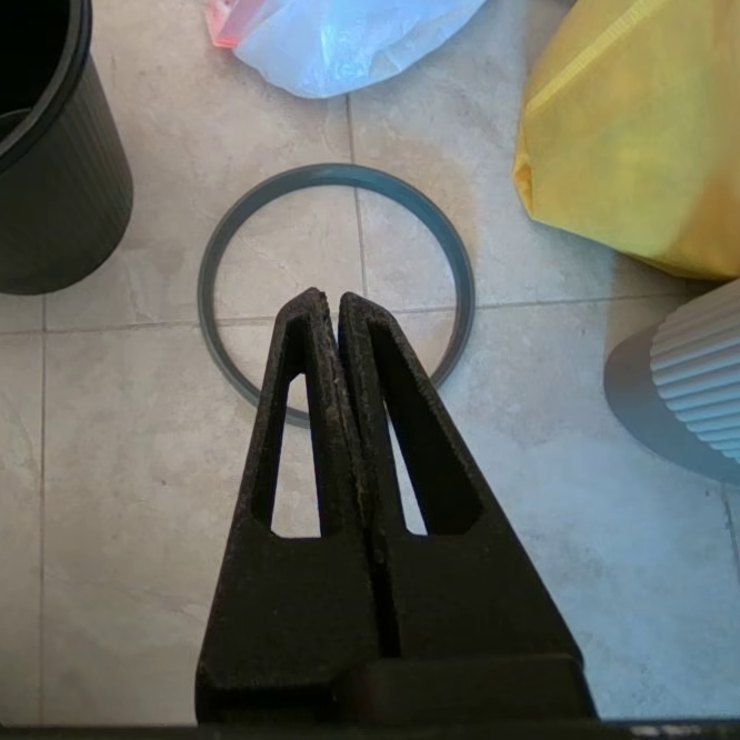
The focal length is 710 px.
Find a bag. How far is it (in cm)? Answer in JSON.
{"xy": [352, 5], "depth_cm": 58.9}
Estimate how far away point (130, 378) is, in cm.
66.5
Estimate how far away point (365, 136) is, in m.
0.704
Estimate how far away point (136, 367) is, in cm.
66.7
